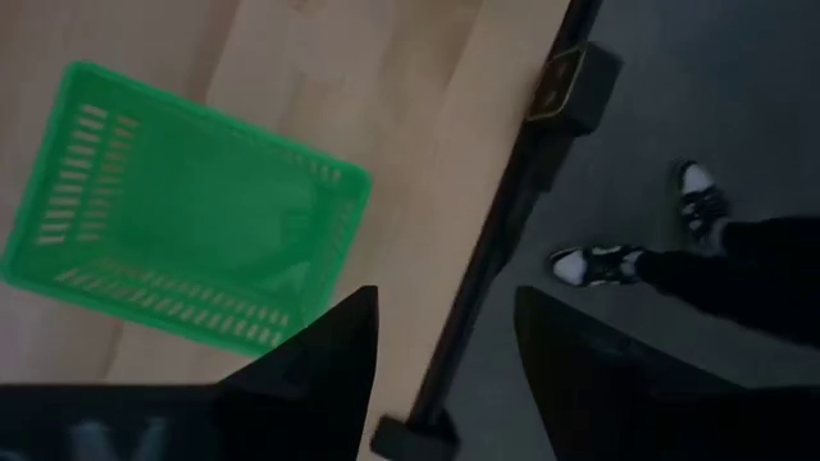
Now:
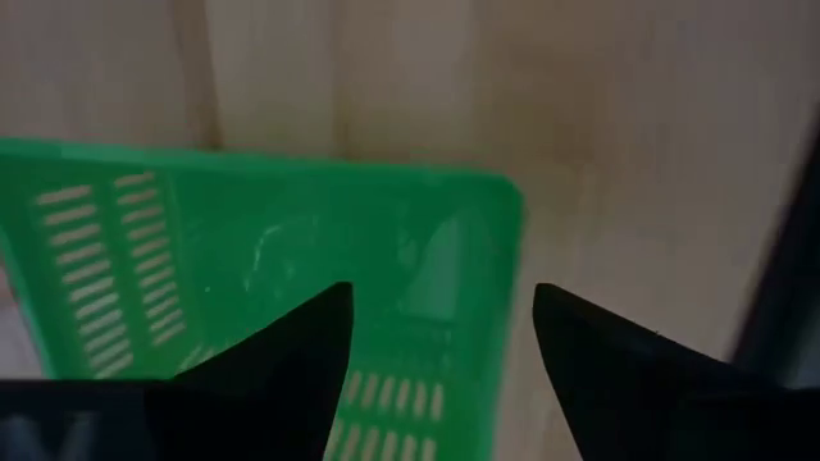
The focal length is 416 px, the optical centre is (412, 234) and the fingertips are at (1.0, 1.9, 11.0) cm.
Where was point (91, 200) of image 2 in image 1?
[104, 121]
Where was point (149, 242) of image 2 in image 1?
[113, 164]
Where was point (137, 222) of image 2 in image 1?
[116, 147]
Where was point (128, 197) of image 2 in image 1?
[121, 131]
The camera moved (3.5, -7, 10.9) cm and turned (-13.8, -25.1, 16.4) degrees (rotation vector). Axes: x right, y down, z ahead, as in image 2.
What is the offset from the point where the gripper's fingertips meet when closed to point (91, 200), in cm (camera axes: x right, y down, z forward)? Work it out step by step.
Same point in image 1: (104, 121)
Lens distortion: small
With the camera's turn undone = (104, 121) rotated by (13.8, 25.1, -16.4) degrees = (288, 98)
Disparity in x = 288 - 91 = 197 px
Pixels from centre = 288 - 412 = -124 px
Depth = (focal length * move right - pixels from centre * move ahead) / disparity = (416 * 3.5 - (-124) * 10.9) / 197 = (1456 - (-1351.6)) / 197 = 2807.6 / 197 = 14.3 cm
Right of the camera: about -11.2 cm
Down from the camera: about -1.2 cm
From the fingertips = (right, down, depth) - fingertips = (-11.2, -1.2, 14.3) - (1.0, 1.9, 11.0) = (-12.2, -3.1, 3.3) cm
Between the fingers? no
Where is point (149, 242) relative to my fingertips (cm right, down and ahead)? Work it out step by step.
Same point in image 1: (113, 164)
Lens distortion: small
With the camera's turn undone = (113, 164) rotated by (13.8, 25.1, -16.4) degrees = (307, 132)
Disparity in x = 307 - 149 = 158 px
Pixels from centre = 307 - 412 = -105 px
Depth = (focal length * move right - pixels from centre * move ahead) / disparity = (416 * 3.5 - (-105) * 10.9) / 158 = (1456 - (-1144.5)) / 158 = 2600.5 / 158 = 16.5 cm
Right of the camera: about -10.6 cm
Down from the camera: about 0.3 cm
From the fingertips = (right, down, depth) - fingertips = (-10.6, 0.3, 16.5) - (1.0, 1.9, 11.0) = (-11.6, -1.6, 5.5) cm
Between the fingers? no
